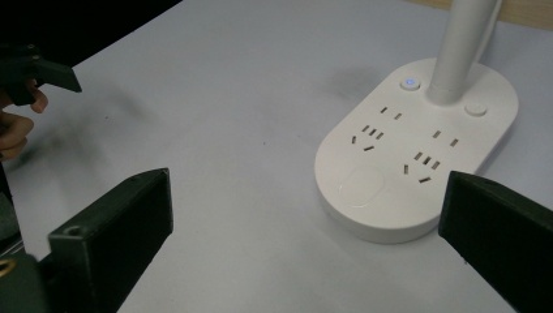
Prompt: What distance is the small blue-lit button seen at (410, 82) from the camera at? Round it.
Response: About 0.24 m.

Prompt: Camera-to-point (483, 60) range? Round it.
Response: About 0.27 m from the camera.

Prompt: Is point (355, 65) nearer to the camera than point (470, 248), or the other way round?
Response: It looks like point (470, 248) is nearer.

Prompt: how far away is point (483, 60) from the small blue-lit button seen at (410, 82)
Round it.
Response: 0.10 m or so.

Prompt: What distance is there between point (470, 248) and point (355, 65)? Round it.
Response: Best guess: 0.26 m.

